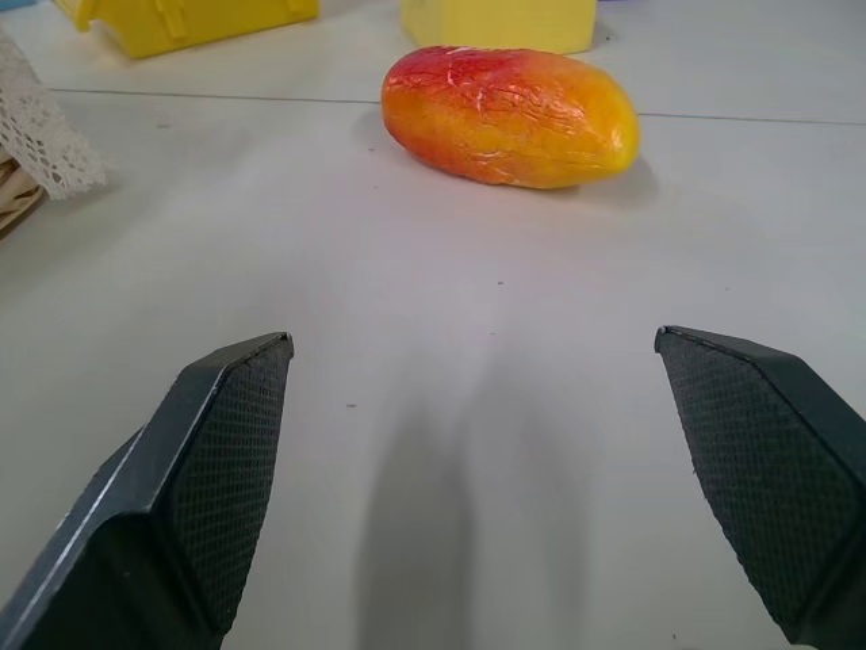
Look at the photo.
Horizontally in the image, the oblong red-and-yellow mango is, relative to the yellow foam block seen at 149,27, to the right.
toward the oblong red-and-yellow mango, the camera-relative depth direction for the yellow foam block seen at 149,27: closer
